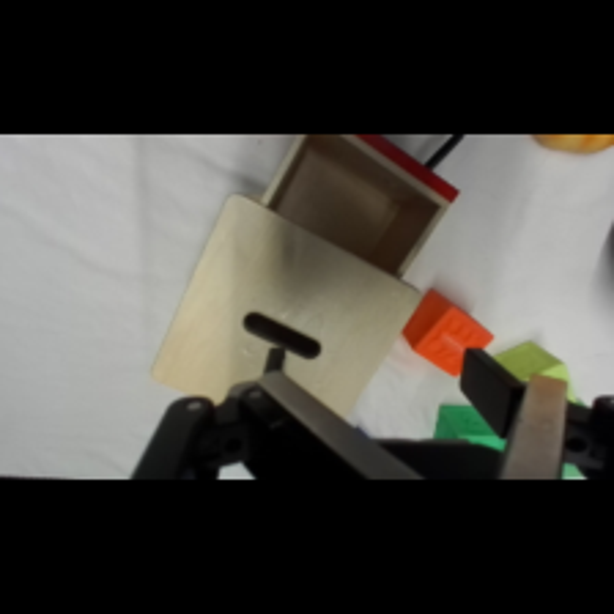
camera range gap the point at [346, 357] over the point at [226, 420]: 15 centimeters
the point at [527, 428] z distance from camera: 8 centimeters
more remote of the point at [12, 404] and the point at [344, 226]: the point at [12, 404]
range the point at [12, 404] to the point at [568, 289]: 62 centimeters
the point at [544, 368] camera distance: 33 centimeters
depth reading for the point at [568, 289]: 34 centimeters
